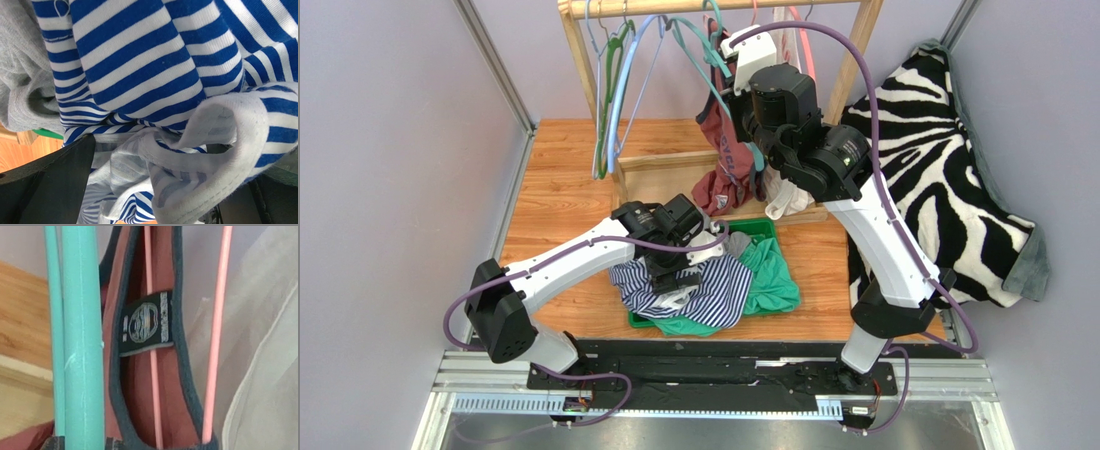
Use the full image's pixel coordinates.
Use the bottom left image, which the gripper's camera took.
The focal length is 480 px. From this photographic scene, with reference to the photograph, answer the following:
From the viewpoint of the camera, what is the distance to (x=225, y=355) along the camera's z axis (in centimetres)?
47.0

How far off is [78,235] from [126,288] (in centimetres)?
25.0

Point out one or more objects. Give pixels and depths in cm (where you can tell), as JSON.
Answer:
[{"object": "white garment", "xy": [280, 351], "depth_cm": 38.8}, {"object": "bare teal hanger", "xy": [80, 296]}]

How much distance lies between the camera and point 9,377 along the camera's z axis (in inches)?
24.86

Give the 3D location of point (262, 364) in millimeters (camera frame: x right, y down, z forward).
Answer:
(90, 23, 403)

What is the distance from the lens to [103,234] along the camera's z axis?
2.184 feet

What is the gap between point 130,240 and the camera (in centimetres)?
36.8

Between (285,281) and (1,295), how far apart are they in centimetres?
46.9

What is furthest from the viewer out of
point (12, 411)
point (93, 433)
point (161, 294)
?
point (12, 411)

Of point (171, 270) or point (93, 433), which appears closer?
point (93, 433)

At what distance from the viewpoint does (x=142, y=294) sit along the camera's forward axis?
353 millimetres

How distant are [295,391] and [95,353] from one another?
250 mm

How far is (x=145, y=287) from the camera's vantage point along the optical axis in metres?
0.349

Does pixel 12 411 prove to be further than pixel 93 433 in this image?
Yes

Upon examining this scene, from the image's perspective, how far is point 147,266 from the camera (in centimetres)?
34.4

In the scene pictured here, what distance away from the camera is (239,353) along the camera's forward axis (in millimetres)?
449

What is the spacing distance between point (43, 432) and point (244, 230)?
34.1cm

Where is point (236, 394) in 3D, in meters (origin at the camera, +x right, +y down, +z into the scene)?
(0.071, 0.048, 0.404)
